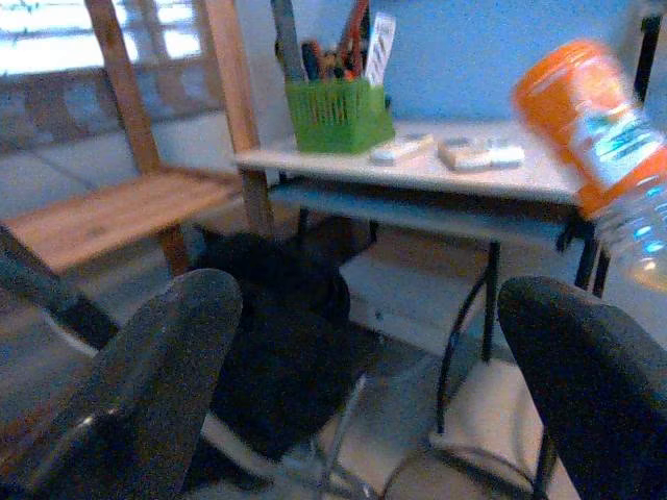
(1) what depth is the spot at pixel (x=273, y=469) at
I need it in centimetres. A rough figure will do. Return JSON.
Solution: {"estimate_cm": 49}
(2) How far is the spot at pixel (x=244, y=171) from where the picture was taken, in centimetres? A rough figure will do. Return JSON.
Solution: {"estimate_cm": 80}
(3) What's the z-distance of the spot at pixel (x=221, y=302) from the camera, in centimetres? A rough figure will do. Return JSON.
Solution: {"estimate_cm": 9}
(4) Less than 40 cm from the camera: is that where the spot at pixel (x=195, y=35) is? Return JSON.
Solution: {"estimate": false}
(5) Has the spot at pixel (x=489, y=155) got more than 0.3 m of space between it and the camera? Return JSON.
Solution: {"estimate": true}
